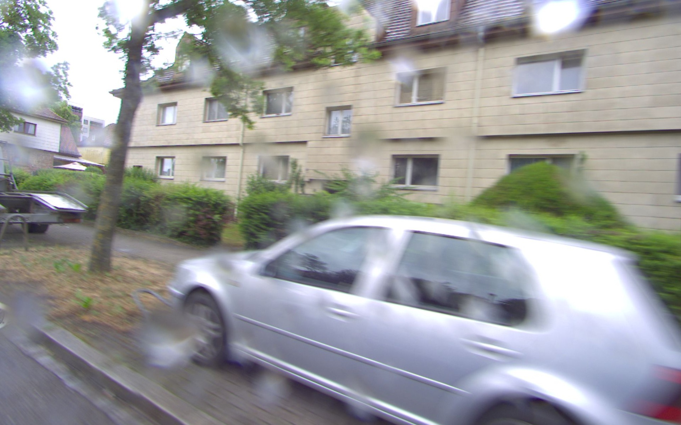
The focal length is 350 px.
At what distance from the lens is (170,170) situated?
60.7ft

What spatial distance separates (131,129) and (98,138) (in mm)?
69796

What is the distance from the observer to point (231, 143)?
1545cm

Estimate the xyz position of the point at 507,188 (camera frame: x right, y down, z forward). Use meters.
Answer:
(3.15, -0.61, 6.68)

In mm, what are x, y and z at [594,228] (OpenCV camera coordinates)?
(3726, 89, 5172)

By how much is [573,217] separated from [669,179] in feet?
15.9

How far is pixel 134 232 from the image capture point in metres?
10.2

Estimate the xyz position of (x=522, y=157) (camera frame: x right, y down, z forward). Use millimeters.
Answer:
(5207, -1786, 10065)

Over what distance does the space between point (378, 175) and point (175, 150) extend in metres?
11.5

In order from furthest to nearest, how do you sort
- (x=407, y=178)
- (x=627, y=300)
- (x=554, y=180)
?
(x=407, y=178), (x=554, y=180), (x=627, y=300)

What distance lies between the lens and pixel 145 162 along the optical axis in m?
18.9

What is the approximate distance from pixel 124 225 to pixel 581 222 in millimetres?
11521

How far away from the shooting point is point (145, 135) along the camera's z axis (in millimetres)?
18716

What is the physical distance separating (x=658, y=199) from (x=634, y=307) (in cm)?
919

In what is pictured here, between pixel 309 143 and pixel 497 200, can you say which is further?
pixel 309 143

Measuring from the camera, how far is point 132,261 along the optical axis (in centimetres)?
644

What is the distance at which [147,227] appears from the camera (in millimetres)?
10373

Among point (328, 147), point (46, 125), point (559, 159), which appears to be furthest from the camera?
point (46, 125)

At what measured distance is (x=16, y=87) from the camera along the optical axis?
43.0ft

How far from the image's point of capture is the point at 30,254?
6.13 meters

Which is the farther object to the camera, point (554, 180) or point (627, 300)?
point (554, 180)

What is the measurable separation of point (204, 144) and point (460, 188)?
1189 centimetres

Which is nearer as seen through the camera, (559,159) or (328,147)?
(559,159)
